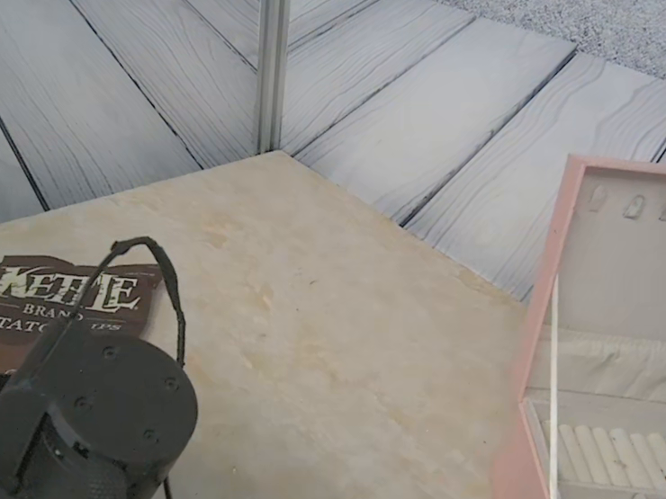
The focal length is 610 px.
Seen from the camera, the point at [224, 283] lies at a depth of 627 mm.
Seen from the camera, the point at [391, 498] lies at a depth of 445 mm.
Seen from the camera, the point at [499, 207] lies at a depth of 694 mm.
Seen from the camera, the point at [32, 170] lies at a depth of 741 mm.
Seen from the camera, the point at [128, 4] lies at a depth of 751 mm.
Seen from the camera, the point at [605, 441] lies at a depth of 427 mm.
